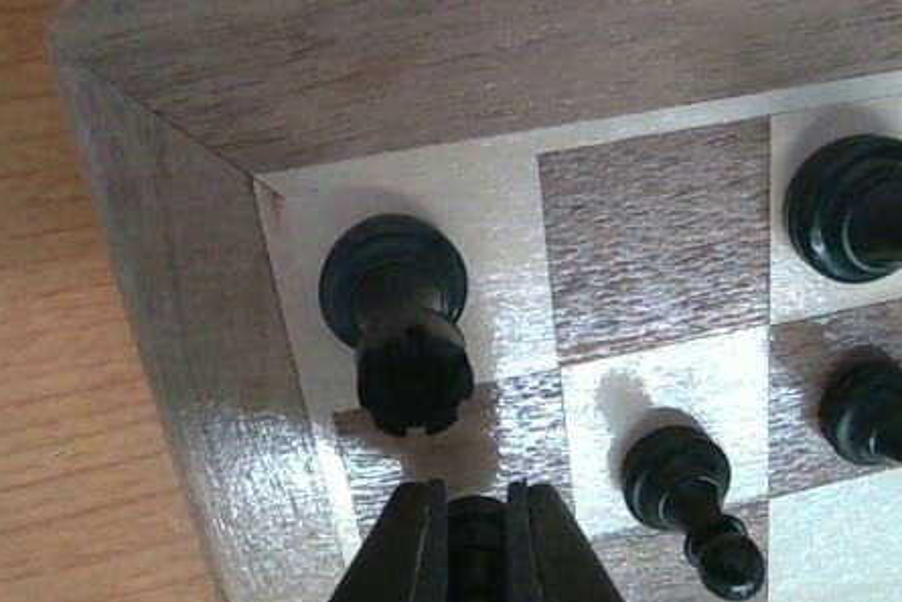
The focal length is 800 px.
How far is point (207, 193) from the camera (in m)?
0.09
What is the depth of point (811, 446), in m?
0.12
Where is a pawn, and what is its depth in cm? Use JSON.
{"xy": [688, 491], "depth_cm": 10.5}
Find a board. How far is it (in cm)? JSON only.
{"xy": [501, 21], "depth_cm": 9.0}
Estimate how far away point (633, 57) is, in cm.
9.4
